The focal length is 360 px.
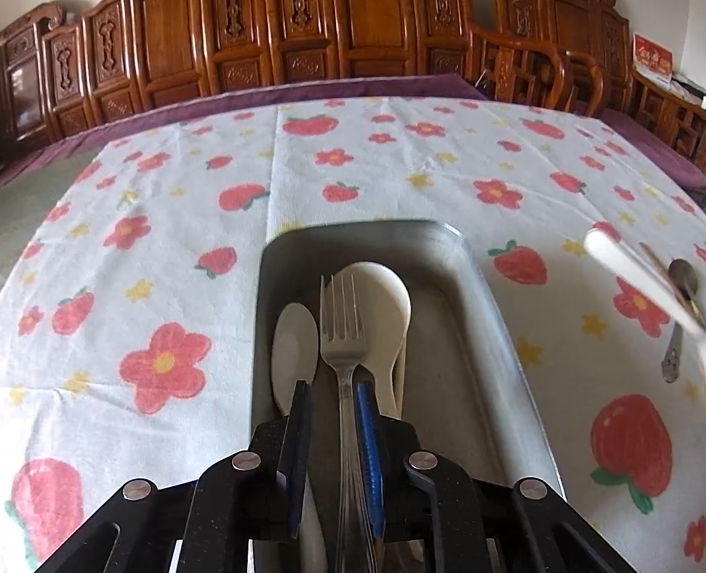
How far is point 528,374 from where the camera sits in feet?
0.676

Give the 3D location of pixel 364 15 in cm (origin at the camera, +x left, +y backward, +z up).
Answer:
(-5.1, -94.8, 90.5)

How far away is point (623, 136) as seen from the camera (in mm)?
788

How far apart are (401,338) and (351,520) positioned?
4.05 inches

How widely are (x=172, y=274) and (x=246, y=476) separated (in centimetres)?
24.3

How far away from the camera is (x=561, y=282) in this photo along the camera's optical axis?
10.27 inches

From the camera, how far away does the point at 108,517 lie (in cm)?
4.9

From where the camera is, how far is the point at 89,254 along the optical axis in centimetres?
29.7

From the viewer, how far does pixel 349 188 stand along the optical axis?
0.350m

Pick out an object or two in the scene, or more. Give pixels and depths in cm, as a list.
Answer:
- tray [459,279]: 22.1 cm
- steel fork [345,348]: 20.1 cm

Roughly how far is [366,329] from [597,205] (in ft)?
1.106

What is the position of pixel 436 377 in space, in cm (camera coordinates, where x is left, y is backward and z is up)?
(-5.0, -20.6, -5.4)

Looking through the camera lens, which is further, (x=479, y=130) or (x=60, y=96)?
(x=60, y=96)

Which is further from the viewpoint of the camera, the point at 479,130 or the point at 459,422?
the point at 479,130

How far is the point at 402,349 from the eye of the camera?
203 mm

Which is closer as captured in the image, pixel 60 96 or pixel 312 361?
pixel 312 361

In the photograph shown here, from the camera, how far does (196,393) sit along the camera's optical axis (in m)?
0.198

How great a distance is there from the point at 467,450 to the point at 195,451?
15.1 centimetres
